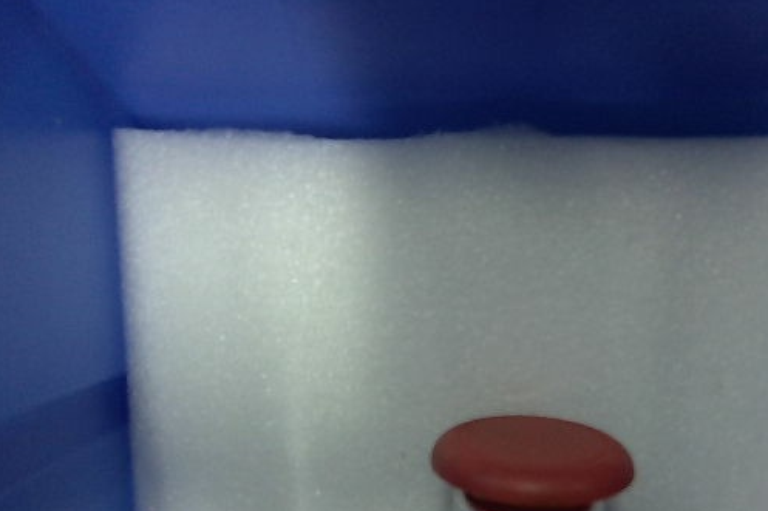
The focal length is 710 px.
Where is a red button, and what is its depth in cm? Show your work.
Pixel: (526, 468)
Opposite edges: (432, 463), (633, 475)
Apparent size = √((633 - 432)² + (475 - 463)²) = 201 px
Actual size ≈ 3.8 cm
Depth = focal length × actual size / apparent size = 710 × 3.8 / 201 = 13.4 cm
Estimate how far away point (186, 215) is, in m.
0.160
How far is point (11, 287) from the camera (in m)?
0.127
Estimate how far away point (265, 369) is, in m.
0.165
